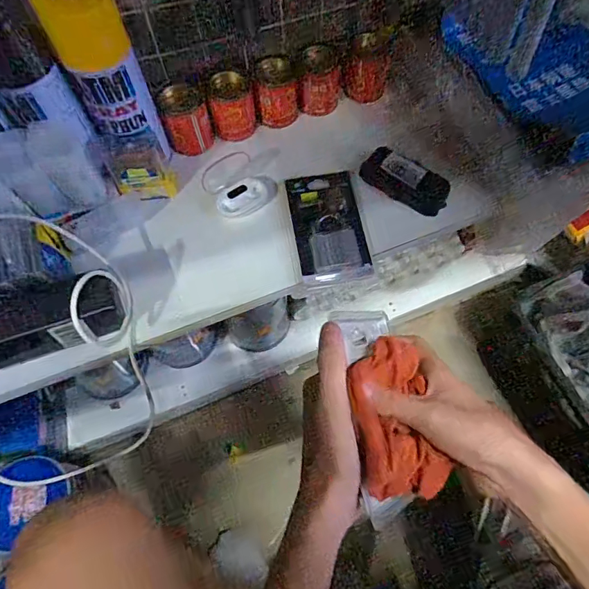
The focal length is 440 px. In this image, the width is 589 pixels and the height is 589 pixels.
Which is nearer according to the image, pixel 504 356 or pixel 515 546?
pixel 515 546

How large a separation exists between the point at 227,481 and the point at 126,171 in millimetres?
505

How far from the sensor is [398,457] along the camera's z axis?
318mm

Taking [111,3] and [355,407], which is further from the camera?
[111,3]

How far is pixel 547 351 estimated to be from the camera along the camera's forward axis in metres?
0.627

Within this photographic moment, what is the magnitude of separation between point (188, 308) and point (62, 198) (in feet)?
0.585

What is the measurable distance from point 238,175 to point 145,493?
1.667 feet

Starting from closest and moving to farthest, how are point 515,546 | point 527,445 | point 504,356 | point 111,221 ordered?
point 527,445
point 515,546
point 111,221
point 504,356

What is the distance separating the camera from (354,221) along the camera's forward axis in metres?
0.503

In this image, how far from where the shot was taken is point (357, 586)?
1.278 ft

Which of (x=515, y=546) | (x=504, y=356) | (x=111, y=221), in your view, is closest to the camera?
(x=515, y=546)

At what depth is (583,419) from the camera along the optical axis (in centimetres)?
59.4

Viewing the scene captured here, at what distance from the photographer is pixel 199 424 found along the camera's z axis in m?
0.754

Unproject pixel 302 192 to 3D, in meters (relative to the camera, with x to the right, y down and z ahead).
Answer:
(0.010, -0.122, 0.535)

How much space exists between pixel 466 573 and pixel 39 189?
1.814 ft

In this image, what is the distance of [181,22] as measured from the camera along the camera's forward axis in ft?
1.671

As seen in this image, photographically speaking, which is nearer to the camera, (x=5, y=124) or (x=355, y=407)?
(x=355, y=407)

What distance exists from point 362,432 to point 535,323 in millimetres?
448

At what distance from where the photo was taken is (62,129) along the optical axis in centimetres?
46.4

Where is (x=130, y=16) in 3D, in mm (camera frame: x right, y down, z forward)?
(-175, -298, 490)

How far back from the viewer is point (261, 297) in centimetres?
50.2

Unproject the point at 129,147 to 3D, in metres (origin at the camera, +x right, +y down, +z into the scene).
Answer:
(-0.177, -0.158, 0.493)

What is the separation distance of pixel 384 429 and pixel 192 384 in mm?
505
